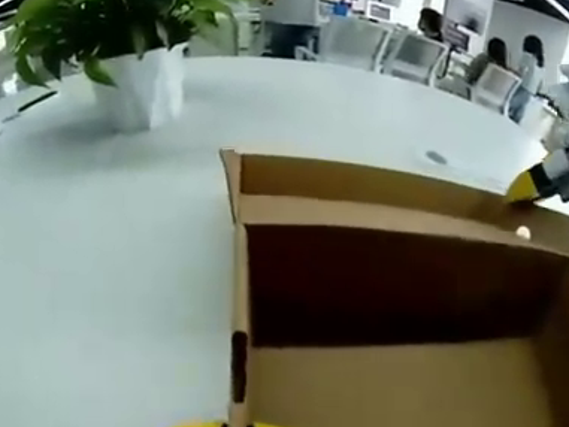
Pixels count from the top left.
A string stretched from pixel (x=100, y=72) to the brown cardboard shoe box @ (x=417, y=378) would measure 0.458 meters.
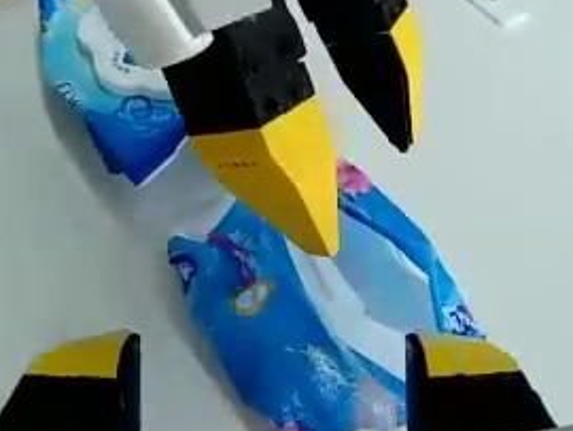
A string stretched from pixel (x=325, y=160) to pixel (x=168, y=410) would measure 0.148 meters.
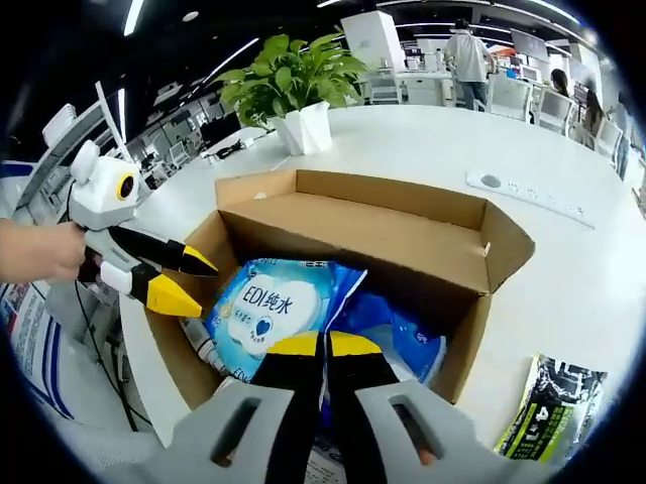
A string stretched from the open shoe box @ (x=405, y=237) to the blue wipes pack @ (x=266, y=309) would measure 0.130 meters.
